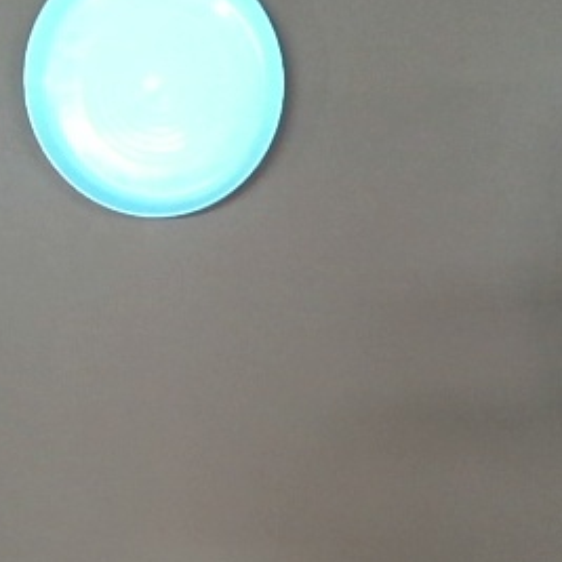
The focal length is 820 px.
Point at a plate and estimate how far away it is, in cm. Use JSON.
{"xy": [154, 57], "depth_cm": 58.4}
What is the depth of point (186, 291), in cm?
62.0
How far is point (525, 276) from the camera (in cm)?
61.4
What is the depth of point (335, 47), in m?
0.58
